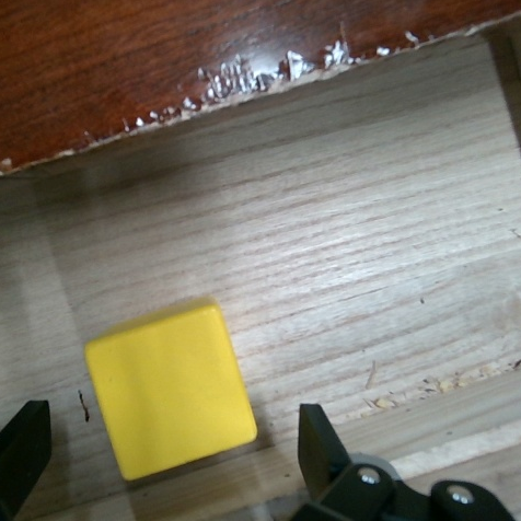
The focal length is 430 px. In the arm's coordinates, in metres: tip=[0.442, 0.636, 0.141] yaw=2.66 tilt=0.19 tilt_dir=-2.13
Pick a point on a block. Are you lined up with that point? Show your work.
Block: at (171, 390)
Going straight down, the gripper lands at: (178, 414)
Offset right in the image ≈ -0.002 m
Offset up in the image ≈ 0.014 m
Image right, in the arm's axes = (cos(yaw), sin(yaw)) = (cos(2.66), sin(2.66)) = (-0.886, 0.463)
Image up, in the arm's axes = (-sin(yaw), cos(yaw)) = (-0.463, -0.886)
Move = offset right × image right + offset up × image up = -0.002 × (-0.886, 0.463) + 0.014 × (-0.463, -0.886) = (-0.005, -0.013) m
Goal = tip + move = (0.442, 0.636) + (-0.005, -0.013) = (0.437, 0.623) m
Distance to move = √((-0.005)² + (-0.013)²) = 0.014 m
Lined up (within 0.02 m)? 0.014 < 0.02, so yes
